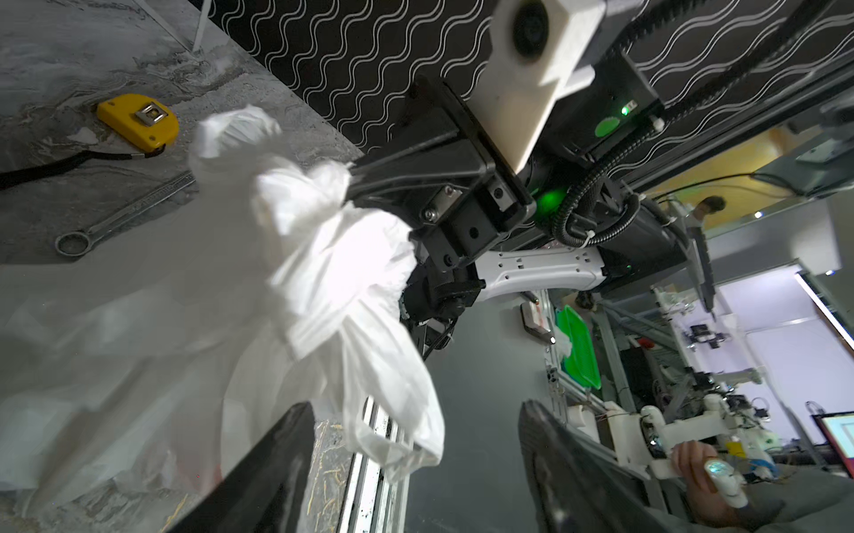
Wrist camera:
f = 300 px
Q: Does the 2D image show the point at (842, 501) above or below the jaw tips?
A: Below
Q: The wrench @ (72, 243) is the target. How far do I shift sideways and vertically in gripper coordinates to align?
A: Left by 0.309m, down by 0.028m
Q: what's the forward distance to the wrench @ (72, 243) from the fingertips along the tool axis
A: About 0.184m
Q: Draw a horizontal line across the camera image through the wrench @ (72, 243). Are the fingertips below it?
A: Yes
